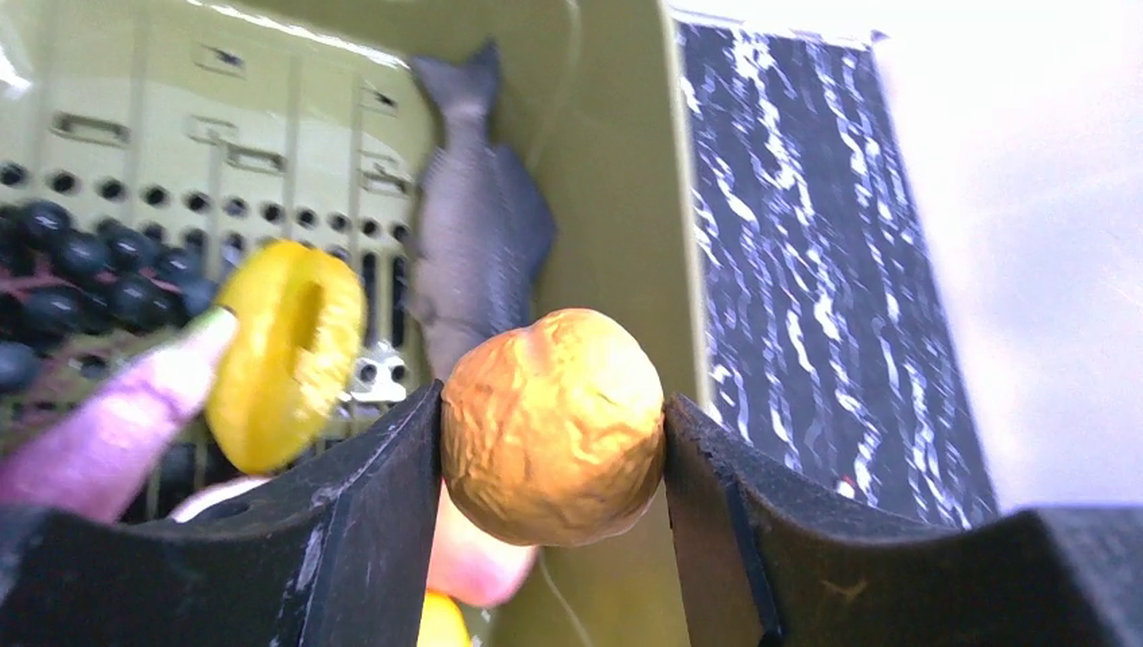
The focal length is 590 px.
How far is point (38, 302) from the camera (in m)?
0.203
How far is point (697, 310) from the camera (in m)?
0.218
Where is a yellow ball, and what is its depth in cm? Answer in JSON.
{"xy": [553, 441], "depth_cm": 11.7}
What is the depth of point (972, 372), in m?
0.691
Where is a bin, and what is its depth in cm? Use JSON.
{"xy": [220, 121], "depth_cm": 27.5}
